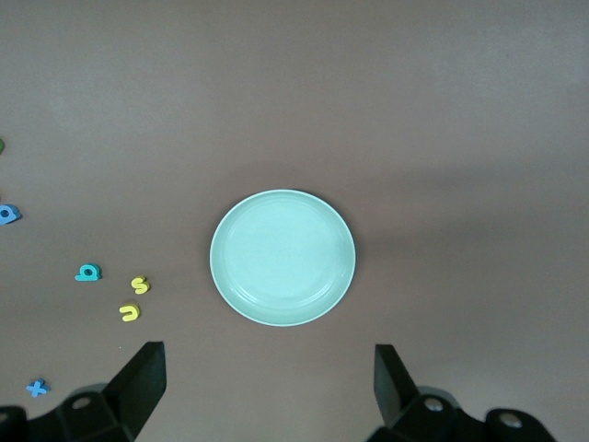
> How far must the fingertips go to be at the blue plate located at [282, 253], in meters?
0.342
